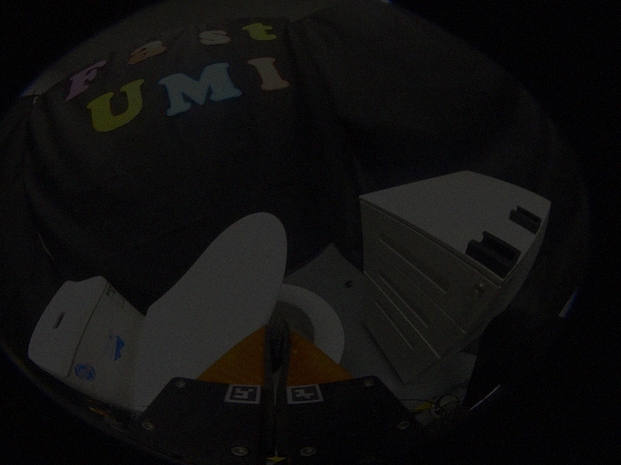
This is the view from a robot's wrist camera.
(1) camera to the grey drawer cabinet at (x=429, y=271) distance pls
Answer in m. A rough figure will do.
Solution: about 0.33 m
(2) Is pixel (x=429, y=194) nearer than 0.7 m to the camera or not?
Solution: yep
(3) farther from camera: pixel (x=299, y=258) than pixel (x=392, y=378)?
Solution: yep
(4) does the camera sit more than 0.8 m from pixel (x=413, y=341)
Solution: nope
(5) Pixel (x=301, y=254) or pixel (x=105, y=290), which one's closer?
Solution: pixel (x=105, y=290)
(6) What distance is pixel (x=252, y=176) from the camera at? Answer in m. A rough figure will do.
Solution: about 0.96 m
